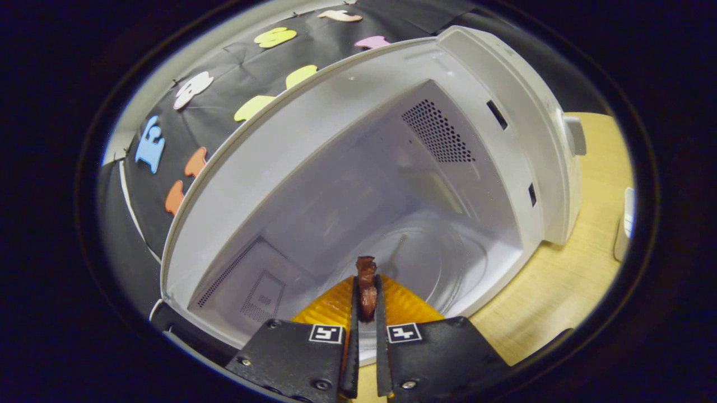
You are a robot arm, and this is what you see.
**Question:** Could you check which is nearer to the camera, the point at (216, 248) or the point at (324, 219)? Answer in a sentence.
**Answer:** In this photo, of the point at (216, 248) and the point at (324, 219), the one closer to the camera is the point at (216, 248).

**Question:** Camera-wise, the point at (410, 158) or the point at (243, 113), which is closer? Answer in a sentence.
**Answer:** Looking at the point at (410, 158) and the point at (243, 113), the camera sits closer to the point at (410, 158).

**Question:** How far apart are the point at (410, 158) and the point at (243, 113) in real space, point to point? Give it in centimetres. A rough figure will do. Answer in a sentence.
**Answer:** A string stretched from the point at (410, 158) to the point at (243, 113) would measure 60cm.

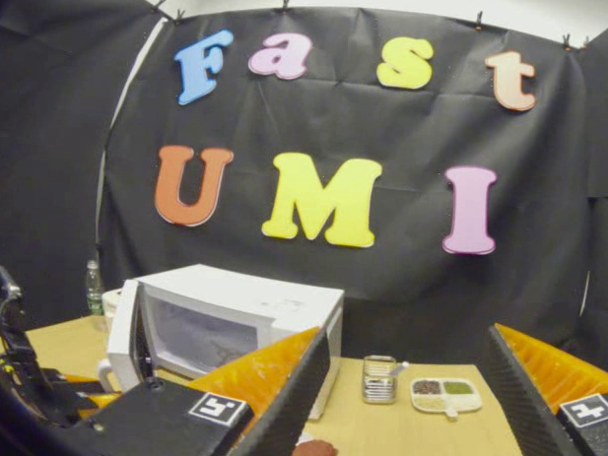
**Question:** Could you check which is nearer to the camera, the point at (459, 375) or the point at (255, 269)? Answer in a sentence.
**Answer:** In this photo, of the point at (459, 375) and the point at (255, 269), the one closer to the camera is the point at (459, 375).

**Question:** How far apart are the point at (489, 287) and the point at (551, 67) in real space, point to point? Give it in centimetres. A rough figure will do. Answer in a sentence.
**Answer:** A string stretched from the point at (489, 287) to the point at (551, 67) would measure 96cm.

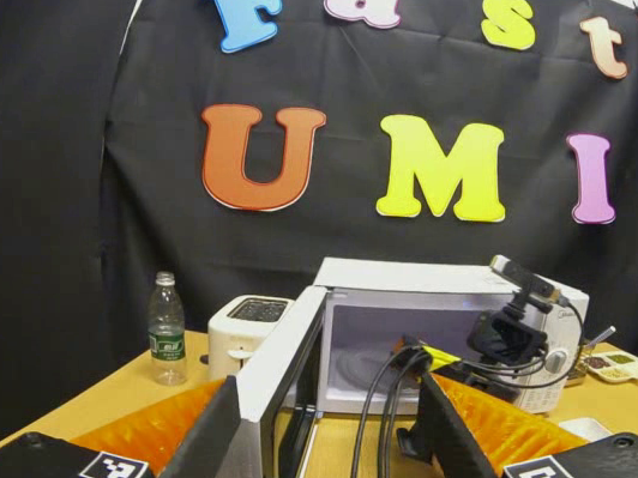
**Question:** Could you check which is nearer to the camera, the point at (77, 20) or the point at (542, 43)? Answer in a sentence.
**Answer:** In this photo, of the point at (77, 20) and the point at (542, 43), the one closer to the camera is the point at (77, 20).

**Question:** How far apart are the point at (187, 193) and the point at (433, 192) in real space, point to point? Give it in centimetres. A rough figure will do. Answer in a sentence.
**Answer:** A string stretched from the point at (187, 193) to the point at (433, 192) would measure 62cm.

